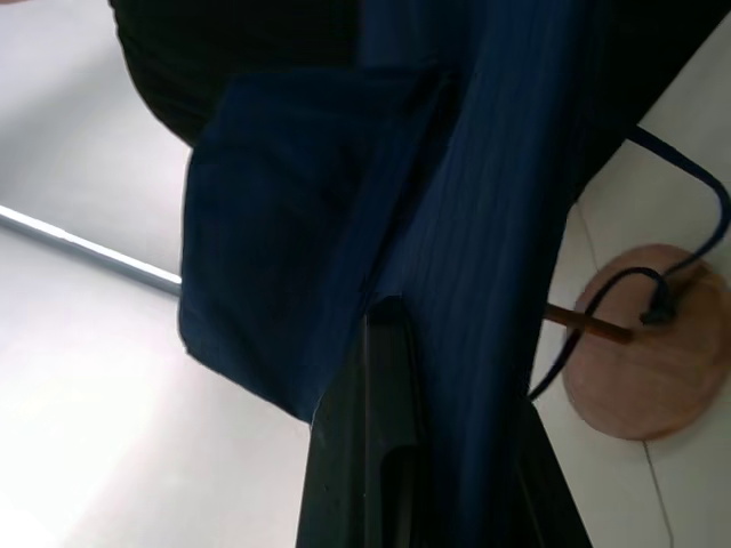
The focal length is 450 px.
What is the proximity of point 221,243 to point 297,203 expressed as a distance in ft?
0.107

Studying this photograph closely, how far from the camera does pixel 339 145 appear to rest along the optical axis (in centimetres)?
16.7

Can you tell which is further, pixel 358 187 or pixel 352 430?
pixel 358 187

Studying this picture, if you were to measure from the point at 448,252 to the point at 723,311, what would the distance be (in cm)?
28.2

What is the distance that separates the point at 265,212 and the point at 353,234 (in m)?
0.035

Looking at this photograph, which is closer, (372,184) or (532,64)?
(532,64)

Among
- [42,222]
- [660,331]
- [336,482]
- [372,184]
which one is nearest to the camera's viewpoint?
[336,482]

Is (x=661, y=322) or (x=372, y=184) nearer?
(x=372, y=184)

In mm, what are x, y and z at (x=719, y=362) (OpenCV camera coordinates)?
(206, 51, 259)

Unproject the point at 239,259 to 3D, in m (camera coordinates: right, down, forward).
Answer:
(-0.047, -0.006, 0.167)

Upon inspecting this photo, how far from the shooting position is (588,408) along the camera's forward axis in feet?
1.113

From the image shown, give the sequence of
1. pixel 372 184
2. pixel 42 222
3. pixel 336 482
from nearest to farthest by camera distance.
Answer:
pixel 336 482
pixel 372 184
pixel 42 222

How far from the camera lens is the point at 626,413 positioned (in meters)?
0.305

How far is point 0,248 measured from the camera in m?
0.822

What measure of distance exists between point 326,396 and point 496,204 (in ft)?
0.136

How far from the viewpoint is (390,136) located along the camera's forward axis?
0.534ft

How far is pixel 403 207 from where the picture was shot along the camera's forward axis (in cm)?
15.2

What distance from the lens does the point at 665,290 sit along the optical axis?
0.307 m

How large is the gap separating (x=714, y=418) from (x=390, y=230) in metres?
0.232

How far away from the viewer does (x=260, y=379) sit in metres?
0.168

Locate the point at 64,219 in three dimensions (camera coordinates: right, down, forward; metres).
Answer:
(-0.598, -0.111, 0.885)

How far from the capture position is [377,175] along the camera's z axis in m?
0.160

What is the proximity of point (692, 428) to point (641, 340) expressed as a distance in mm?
70
